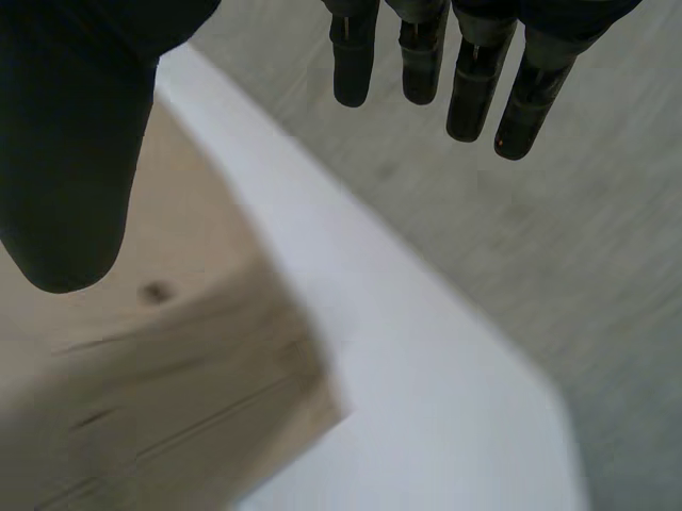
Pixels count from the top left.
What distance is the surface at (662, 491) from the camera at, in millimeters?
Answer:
652 mm
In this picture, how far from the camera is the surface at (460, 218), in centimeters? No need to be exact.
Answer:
64 cm
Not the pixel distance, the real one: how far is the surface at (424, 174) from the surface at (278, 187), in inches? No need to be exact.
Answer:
9 in
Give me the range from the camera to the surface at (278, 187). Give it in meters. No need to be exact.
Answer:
0.56 m
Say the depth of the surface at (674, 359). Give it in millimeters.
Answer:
593 mm
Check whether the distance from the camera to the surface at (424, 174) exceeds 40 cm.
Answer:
Yes
